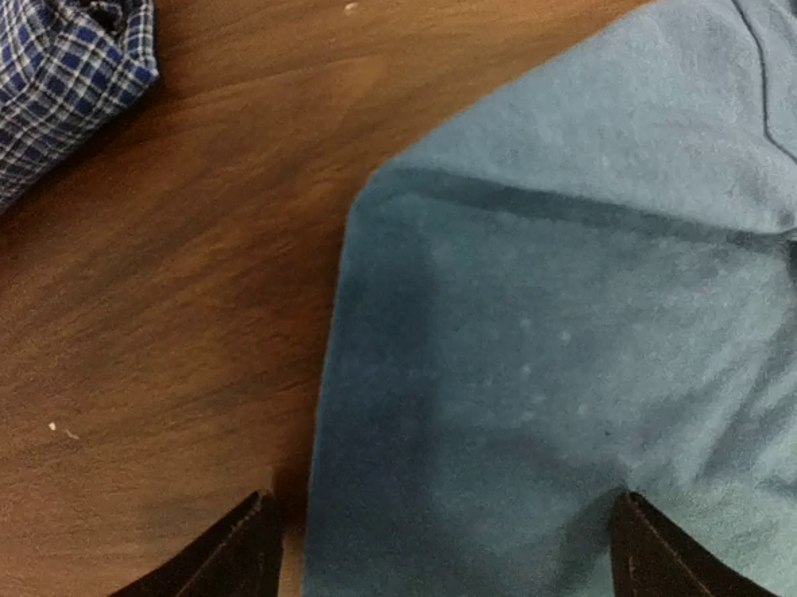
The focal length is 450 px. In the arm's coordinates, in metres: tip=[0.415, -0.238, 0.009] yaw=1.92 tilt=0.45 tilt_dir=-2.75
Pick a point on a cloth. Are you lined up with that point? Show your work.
Cloth: at (77, 64)
Spot straight below the gripper: (446, 519)
Error right in the image ≈ -0.084 m
Error up in the image ≈ 0.104 m
Image right, in the arm's axes = (cos(yaw), sin(yaw)) = (cos(1.92), sin(1.92)) = (-0.342, 0.940)
Image up, in the arm's axes = (-sin(yaw), cos(yaw)) = (-0.940, -0.342)
Move = error right * image right + error up * image up = -0.084 * (-0.342, 0.940) + 0.104 * (-0.940, -0.342) = (-0.069, -0.115) m
Goal = tip + move = (0.415, -0.238) + (-0.069, -0.115) = (0.346, -0.353) m
Distance to move = sqrt((-0.069)^2 + (-0.115)^2) = 0.134 m
Lined up (within 0.02 m)? 0.134 >= 0.02, so no
